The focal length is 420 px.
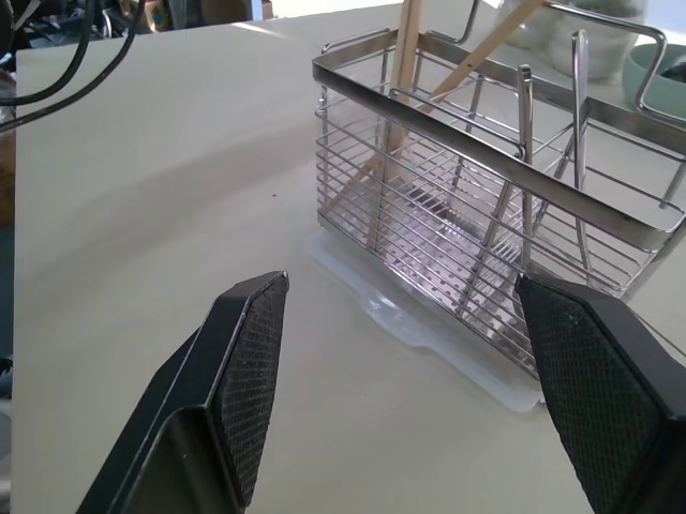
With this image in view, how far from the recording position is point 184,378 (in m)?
0.061

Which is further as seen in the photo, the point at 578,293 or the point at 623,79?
the point at 623,79

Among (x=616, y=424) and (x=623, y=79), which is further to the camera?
(x=623, y=79)

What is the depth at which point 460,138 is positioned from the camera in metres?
0.189

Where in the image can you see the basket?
(482,182)

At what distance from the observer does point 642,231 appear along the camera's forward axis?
157mm

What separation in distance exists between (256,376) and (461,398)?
0.199 metres

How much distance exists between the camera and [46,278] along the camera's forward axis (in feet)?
0.968

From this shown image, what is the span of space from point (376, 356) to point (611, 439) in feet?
0.662

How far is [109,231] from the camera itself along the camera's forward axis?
32.9 centimetres

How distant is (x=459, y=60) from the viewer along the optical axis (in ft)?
0.840

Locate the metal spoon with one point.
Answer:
(579, 102)

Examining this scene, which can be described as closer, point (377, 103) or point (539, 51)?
point (377, 103)

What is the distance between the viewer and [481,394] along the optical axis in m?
0.246

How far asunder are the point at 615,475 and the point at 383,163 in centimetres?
21.7

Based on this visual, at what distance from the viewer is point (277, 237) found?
330mm

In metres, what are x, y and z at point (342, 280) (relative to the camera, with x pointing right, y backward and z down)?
(0.004, -0.300, 0.016)

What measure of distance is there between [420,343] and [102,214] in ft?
0.887

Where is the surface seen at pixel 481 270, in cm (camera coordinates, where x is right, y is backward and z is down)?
(8.2, -23.9, 0.8)
